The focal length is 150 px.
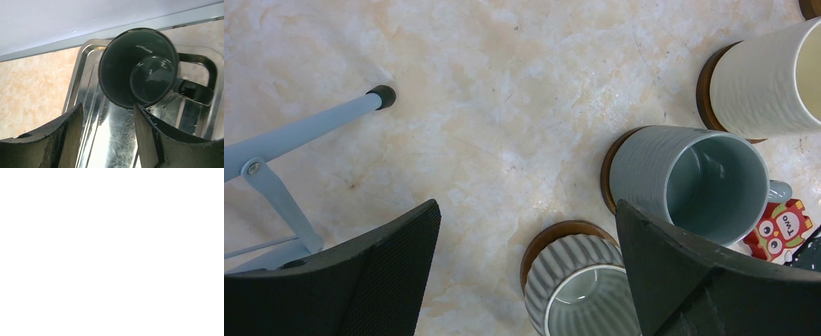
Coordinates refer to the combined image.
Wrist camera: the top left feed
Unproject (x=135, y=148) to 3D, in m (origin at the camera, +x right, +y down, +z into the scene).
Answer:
(0.037, 0.101, 0.236)

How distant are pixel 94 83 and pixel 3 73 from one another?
380 mm

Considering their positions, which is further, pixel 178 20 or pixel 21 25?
pixel 21 25

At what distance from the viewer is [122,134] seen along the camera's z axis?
25.1 centimetres

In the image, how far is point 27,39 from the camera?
37.9 centimetres

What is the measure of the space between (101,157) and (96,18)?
0.251 m

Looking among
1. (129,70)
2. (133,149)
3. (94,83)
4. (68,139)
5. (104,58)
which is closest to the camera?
(68,139)

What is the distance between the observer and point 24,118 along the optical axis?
0.400m

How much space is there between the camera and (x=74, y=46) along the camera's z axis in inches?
13.76

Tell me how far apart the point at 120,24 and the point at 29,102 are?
30.4cm

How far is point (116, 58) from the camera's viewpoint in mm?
196

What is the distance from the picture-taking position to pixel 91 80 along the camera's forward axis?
11.86 inches

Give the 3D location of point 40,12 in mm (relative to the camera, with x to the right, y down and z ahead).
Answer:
(-130, -130, 274)

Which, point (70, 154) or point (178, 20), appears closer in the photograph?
point (70, 154)

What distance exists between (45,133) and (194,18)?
26.5 centimetres

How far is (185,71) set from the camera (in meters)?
0.216

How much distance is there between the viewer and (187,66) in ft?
0.708
